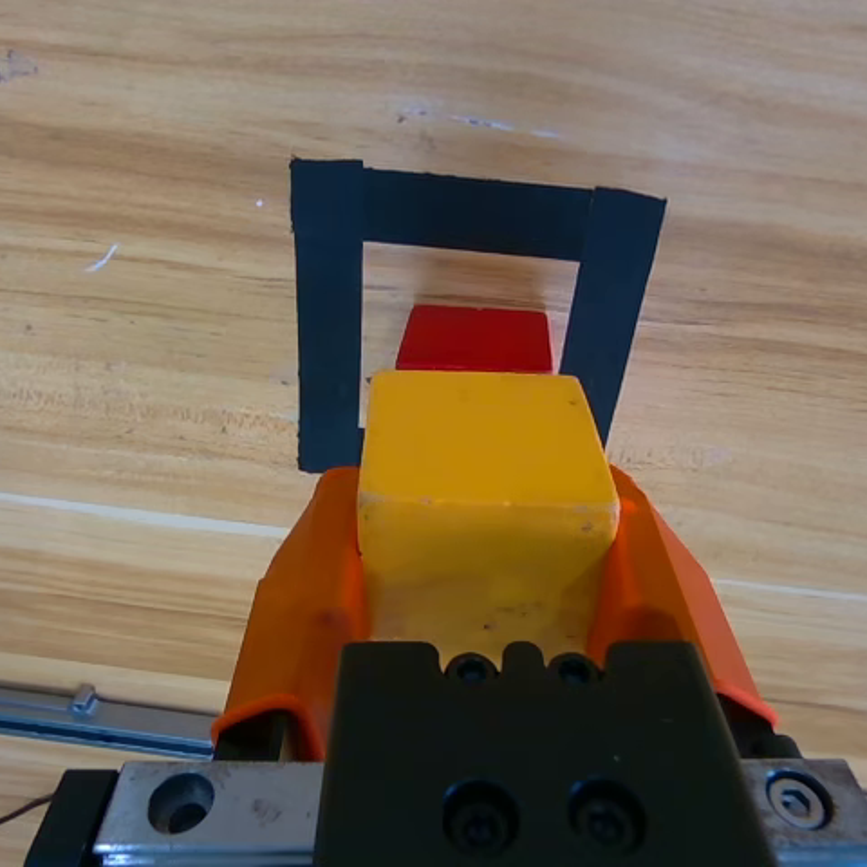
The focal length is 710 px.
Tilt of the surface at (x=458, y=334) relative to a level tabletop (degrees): 89
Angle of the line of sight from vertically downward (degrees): 31
